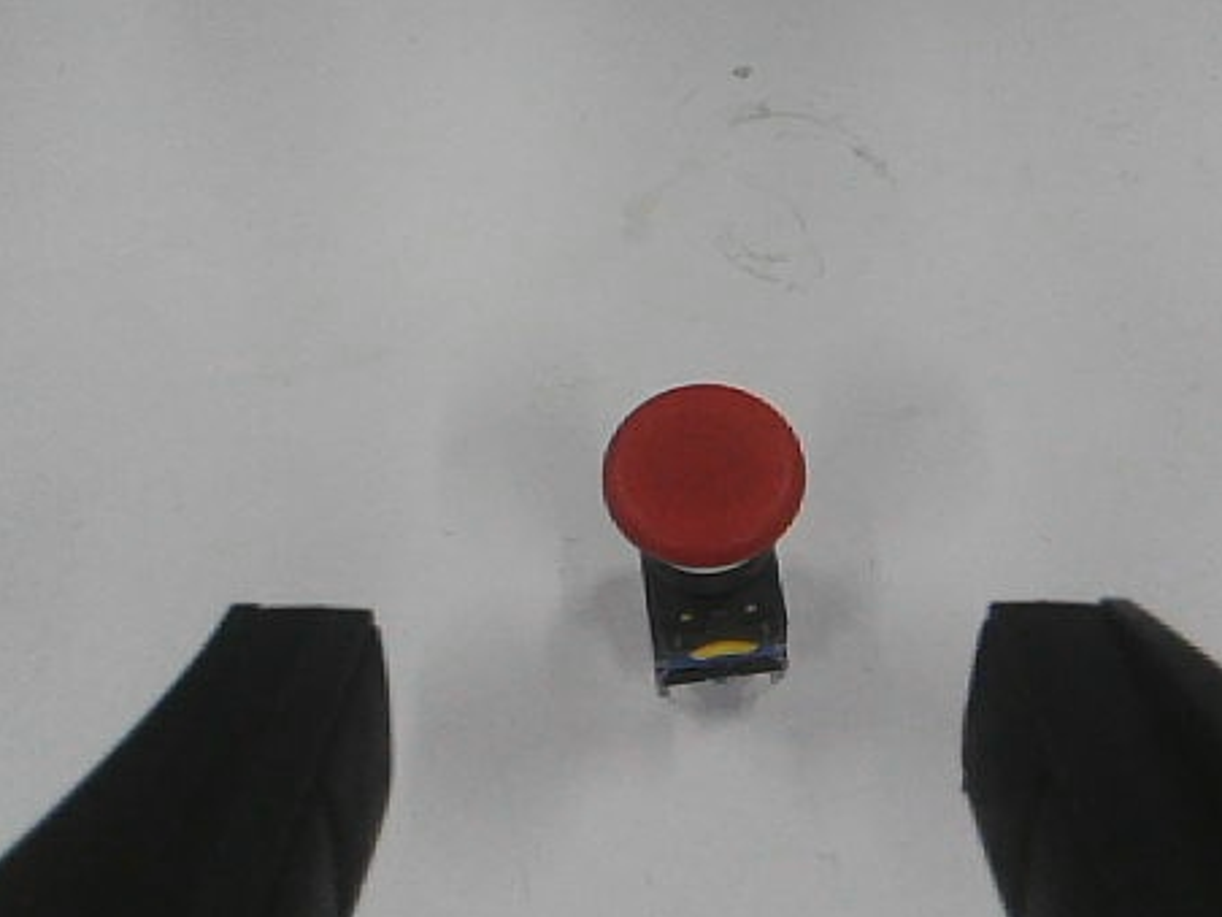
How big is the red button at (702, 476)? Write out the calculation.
Real size ~ 3.8 cm
Edges: (604, 476), (804, 476)
Apparent size = 804 - 604 = 200 px
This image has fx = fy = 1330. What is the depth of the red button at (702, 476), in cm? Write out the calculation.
Distance = focal length * real size / apparent size = 1330 * 3.8 / 200 = 25.3 cm
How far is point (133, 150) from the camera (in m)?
0.394
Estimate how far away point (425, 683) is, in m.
0.308
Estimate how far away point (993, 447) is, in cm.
34.0
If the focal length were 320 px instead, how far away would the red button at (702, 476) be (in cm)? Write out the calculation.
Distance = focal length * real size / apparent size = 320 * 3.8 / 200 = 6.1 cm
